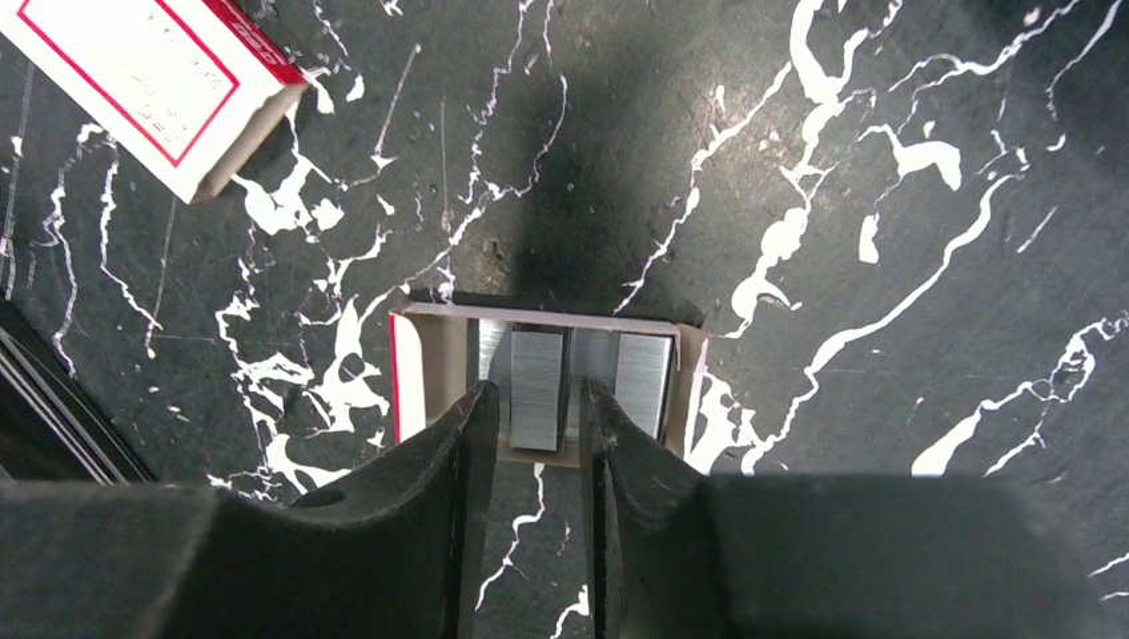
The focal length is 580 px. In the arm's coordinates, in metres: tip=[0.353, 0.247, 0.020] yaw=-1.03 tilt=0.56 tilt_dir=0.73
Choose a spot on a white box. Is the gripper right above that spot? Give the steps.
White box: at (171, 67)
Spot straight below the gripper: (535, 393)
Gap right in the picture ≈ -0.076 m
Gap up in the picture ≈ 0.078 m
Picture right, in the arm's axes = (cos(yaw), sin(yaw)) = (cos(-1.03), sin(-1.03)) = (0.515, -0.857)
Picture up, in the arm's axes = (-sin(yaw), cos(yaw)) = (0.857, 0.515)
Move = gap right · picture right + gap up · picture up = -0.076 · (0.515, -0.857) + 0.078 · (0.857, 0.515) = (0.028, 0.105) m
Target = tip + move = (0.353, 0.247) + (0.028, 0.105) = (0.381, 0.352) m
Distance to move = √(0.028² + 0.105²) = 0.109 m
Lined up (within 0.02 m)? 0.109 ≥ 0.02, so no
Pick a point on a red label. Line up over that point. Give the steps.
Red label: at (288, 72)
Spot straight below the gripper: (535, 393)
Gap right in the picture ≈ -0.053 m
Gap up in the picture ≈ 0.077 m
Picture right, in the arm's axes = (cos(yaw), sin(yaw)) = (cos(-1.03), sin(-1.03)) = (0.515, -0.857)
Picture up, in the arm's axes = (-sin(yaw), cos(yaw)) = (0.857, 0.515)
Move = gap right · picture right + gap up · picture up = -0.053 · (0.515, -0.857) + 0.077 · (0.857, 0.515) = (0.039, 0.085) m
Target = tip + move = (0.353, 0.247) + (0.039, 0.085) = (0.392, 0.332) m
Distance to move = √(0.039² + 0.085²) = 0.094 m
Lined up to begin with (within 0.02 m)? 0.094 ≥ 0.02, so no
